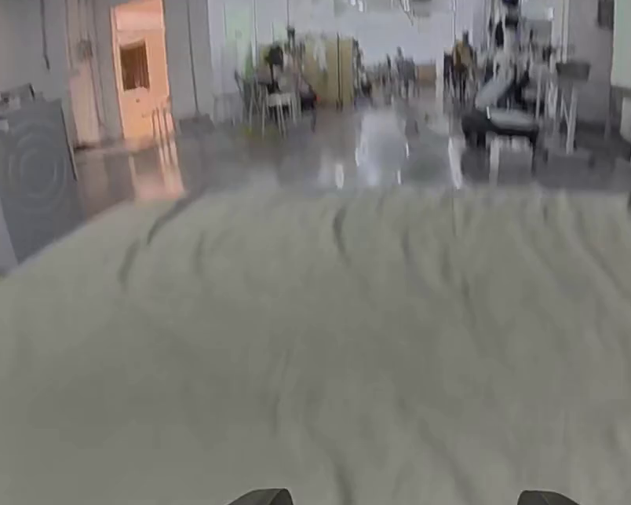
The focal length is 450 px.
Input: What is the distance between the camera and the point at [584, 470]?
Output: Around 26.5 cm.
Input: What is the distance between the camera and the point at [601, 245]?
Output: Around 63.3 cm.
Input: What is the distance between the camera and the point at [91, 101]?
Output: Around 664.3 cm.
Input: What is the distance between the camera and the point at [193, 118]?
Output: Around 675.3 cm.
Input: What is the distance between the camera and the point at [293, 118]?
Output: Around 568.9 cm.
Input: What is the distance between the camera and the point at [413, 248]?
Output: Around 67.4 cm.
